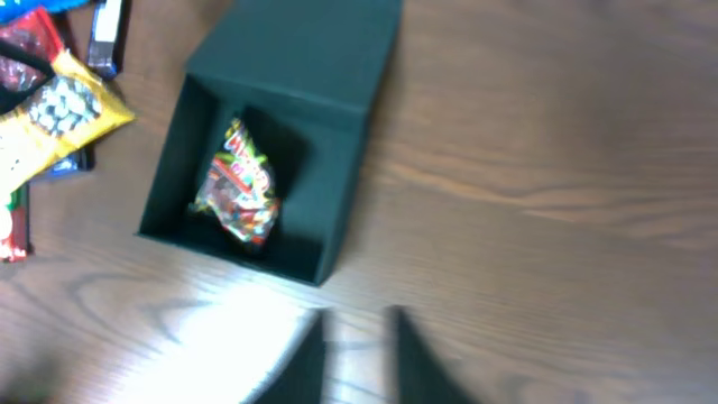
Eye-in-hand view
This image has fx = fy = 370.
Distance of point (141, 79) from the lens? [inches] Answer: 18.5 in
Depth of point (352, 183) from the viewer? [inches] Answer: 16.2 in
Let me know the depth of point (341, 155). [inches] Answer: 17.3 in
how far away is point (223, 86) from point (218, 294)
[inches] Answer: 9.6 in
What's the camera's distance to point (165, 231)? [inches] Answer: 16.3 in
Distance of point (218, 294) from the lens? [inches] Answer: 17.3 in
